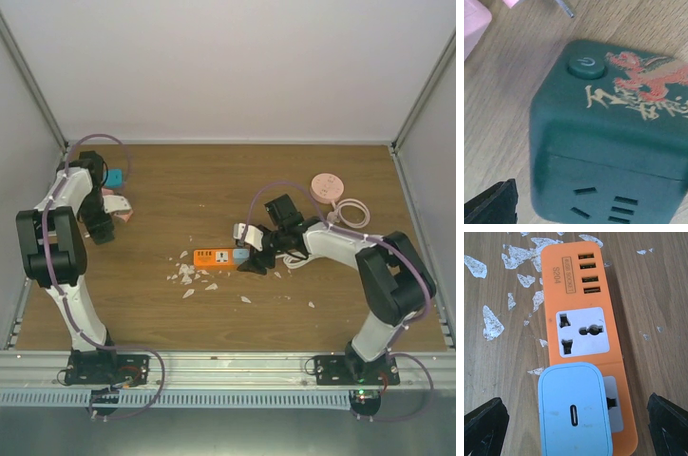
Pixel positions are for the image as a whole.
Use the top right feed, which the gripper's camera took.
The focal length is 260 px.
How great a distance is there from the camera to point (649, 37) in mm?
109

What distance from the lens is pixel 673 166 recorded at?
74mm

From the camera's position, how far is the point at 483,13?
0.113 meters

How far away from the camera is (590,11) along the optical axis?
4.25 inches

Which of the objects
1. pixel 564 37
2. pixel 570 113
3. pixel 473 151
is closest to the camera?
pixel 570 113

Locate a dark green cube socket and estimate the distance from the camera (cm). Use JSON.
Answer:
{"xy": [621, 140], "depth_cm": 7.2}

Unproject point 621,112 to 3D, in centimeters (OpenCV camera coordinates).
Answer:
(1.4, 0.0, 7.5)

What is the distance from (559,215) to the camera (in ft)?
0.327

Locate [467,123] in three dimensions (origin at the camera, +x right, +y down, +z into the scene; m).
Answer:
(-0.066, 0.007, 0.167)

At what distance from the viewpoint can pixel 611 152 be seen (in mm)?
75

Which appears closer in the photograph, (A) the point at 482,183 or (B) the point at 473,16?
(B) the point at 473,16

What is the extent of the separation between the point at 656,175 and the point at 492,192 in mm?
52

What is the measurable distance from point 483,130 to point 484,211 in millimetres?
99

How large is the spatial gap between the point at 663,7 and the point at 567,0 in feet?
0.131

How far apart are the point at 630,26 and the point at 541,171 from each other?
0.069 meters

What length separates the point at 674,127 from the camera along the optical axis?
73mm

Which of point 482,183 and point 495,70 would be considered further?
point 482,183

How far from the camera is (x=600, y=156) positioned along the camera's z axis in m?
0.077
